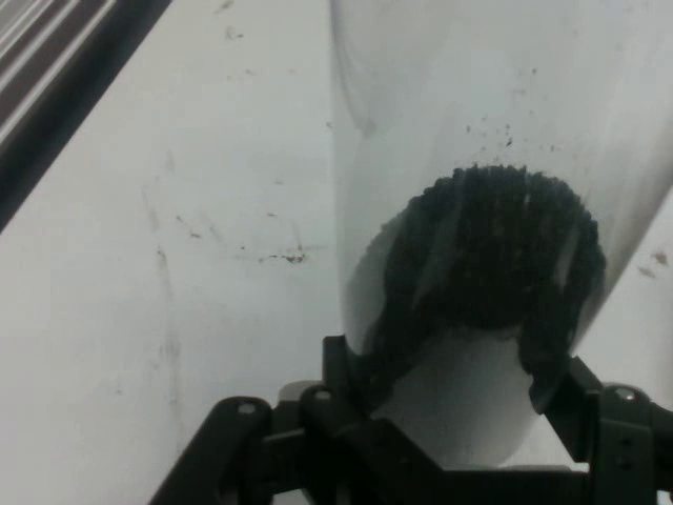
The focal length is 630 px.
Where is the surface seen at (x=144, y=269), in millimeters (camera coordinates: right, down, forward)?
(-92, 9, 306)

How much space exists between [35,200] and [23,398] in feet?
0.388

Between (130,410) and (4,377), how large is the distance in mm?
61

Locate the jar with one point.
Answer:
(494, 159)

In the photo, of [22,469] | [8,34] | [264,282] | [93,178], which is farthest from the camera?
[8,34]

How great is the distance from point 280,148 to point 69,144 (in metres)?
0.122

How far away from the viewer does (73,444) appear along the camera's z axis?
0.833 feet

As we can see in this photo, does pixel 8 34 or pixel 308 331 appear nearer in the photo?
pixel 308 331

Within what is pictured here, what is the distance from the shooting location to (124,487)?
0.242m

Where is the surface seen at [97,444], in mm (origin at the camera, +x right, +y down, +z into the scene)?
(-95, 76, 253)

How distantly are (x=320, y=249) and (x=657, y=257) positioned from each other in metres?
0.155

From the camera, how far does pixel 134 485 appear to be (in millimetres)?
242

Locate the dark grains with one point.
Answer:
(494, 263)

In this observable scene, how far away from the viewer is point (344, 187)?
324mm

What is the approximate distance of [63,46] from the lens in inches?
21.03

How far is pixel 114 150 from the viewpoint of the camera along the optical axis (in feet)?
1.186

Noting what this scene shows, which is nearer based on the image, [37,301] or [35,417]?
[35,417]

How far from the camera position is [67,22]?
53.7 cm

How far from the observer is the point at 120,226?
32.5cm
